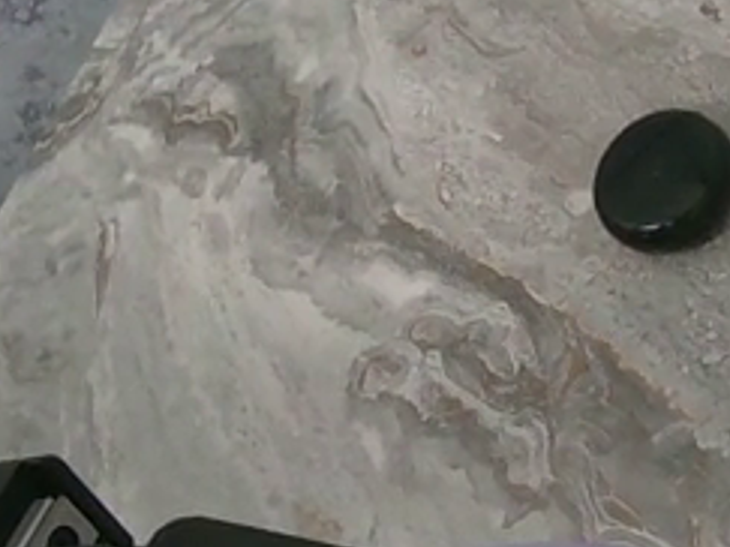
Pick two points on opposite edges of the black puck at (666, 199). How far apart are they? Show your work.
Physical size ≈ 4.8 cm
Opposite edges: (666, 109), (666, 250)
Size in the image = 250 - 109 = 141 px
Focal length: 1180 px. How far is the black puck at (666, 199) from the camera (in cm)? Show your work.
Depth = focal length · physical size / size in the image = 1180 · 4.8 / 141 = 40.2 cm
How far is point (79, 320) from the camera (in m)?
0.561
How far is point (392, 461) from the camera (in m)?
0.423
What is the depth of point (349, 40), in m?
0.524
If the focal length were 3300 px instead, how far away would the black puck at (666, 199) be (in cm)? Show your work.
Depth = focal length · physical size / size in the image = 3300 · 4.8 / 141 = 112.3 cm
